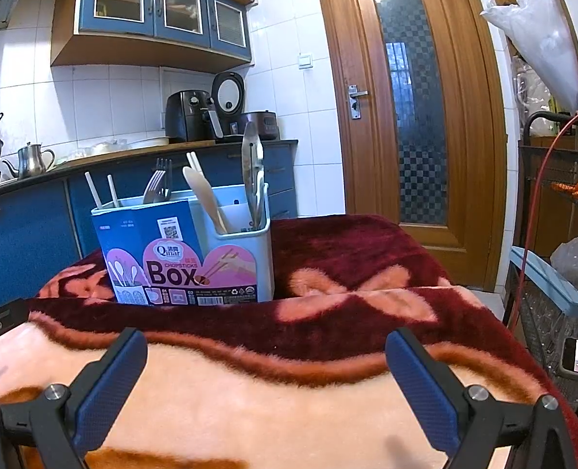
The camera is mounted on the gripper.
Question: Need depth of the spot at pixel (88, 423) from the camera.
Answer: Close to 5.2 centimeters.

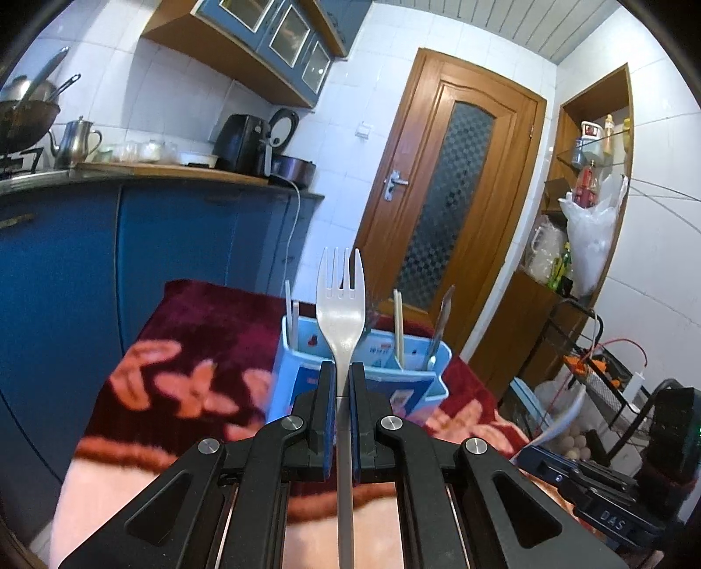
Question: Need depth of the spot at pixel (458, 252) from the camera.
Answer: Close to 143.6 centimeters.

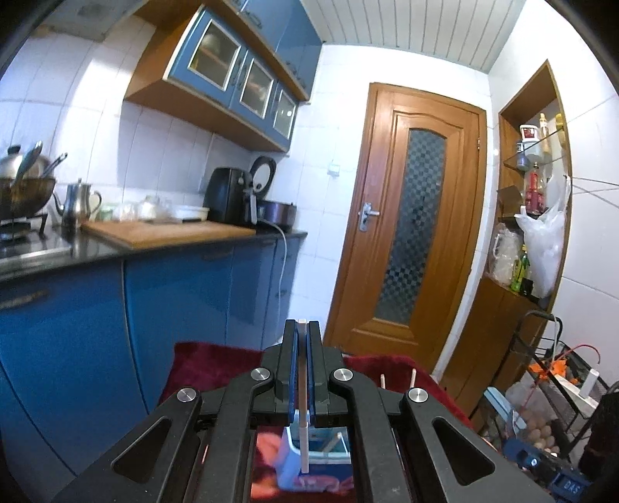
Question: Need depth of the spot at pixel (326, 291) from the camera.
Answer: Close to 161.1 centimeters.

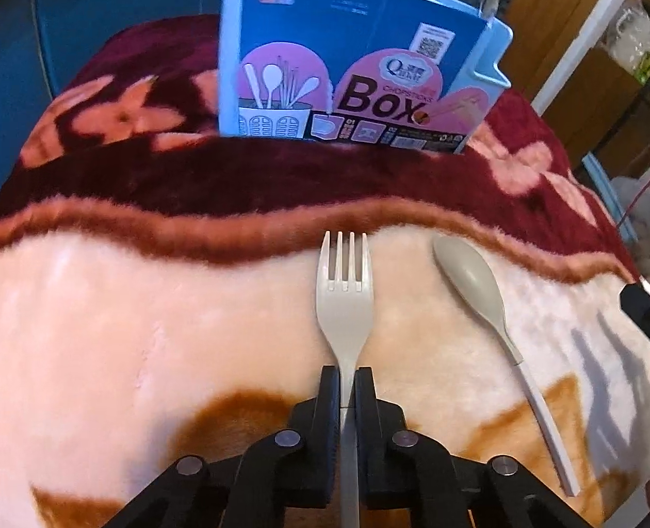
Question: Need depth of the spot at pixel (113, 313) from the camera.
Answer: Close to 11.7 centimeters.

